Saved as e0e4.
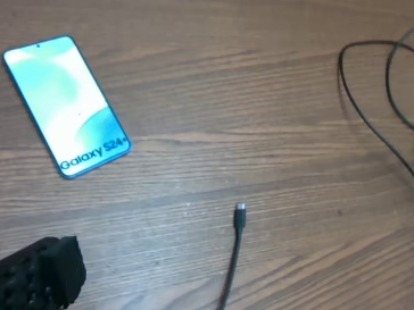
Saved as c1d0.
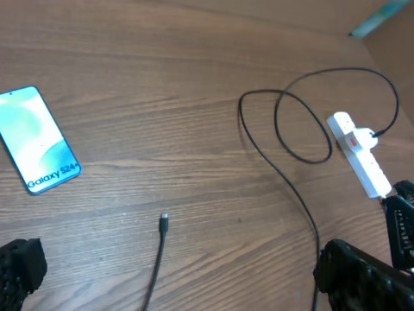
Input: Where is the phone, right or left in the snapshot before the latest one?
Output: Left.
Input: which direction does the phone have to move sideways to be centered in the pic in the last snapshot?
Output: Right.
